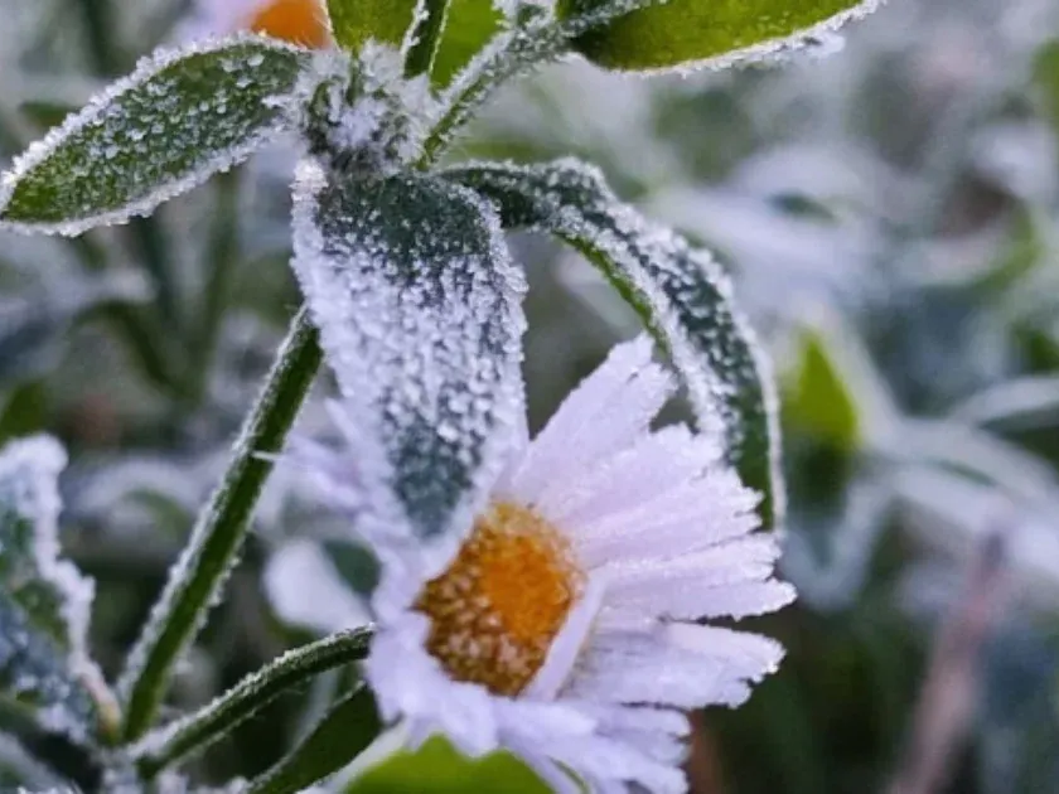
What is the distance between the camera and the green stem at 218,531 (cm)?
14.4 centimetres

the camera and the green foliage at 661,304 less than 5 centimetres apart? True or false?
false

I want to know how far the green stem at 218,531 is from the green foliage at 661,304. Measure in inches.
1.1 inches

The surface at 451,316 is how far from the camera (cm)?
12.7 centimetres

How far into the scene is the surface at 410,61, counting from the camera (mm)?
140 millimetres

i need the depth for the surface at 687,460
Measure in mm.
139 millimetres

